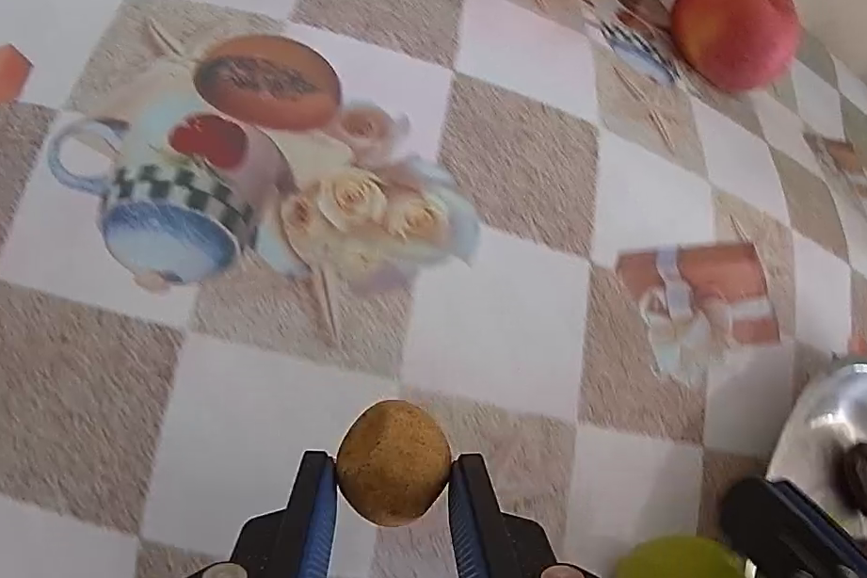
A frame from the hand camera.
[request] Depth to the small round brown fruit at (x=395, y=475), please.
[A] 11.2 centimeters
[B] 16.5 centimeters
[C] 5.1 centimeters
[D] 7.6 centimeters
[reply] A
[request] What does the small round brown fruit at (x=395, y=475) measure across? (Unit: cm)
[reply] 2.3 centimeters.
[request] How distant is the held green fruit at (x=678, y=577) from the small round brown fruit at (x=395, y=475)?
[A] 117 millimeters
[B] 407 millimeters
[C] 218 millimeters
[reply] A
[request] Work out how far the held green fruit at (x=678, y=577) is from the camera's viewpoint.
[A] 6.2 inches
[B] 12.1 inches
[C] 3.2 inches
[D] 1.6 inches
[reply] A
